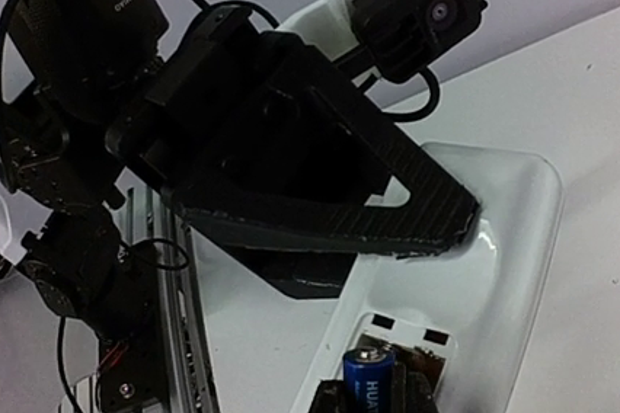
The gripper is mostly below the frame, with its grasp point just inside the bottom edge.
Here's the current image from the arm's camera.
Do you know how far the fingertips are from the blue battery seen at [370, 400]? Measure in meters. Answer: 0.010 meters
